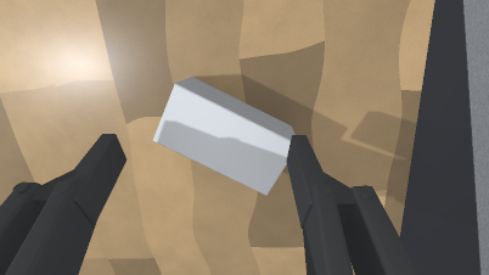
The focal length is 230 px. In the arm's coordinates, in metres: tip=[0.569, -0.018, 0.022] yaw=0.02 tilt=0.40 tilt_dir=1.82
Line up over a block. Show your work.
Block: at (224, 134)
Spot straight below the gripper: (210, 137)
Error right in the picture: about 0.007 m
Error up in the picture: about 0.003 m
Picture right, in the arm's axes = (cos(yaw), sin(yaw)) = (cos(0.02), sin(0.02)) = (1.000, 0.020)
Picture up, in the arm's axes = (-sin(yaw), cos(yaw)) = (-0.020, 1.000)
Move = error right * picture right + error up * picture up = 0.007 * (1.000, 0.020) + 0.003 * (-0.020, 1.000) = (0.007, 0.003) m
New position = tip + move = (0.569, -0.018) + (0.007, 0.003) = (0.576, -0.015) m
Length of the move = sqrt(0.007^2 + 0.003^2) = 0.008 m
Lined up before moving (within 0.02 m)? 0.008 < 0.02, so yes
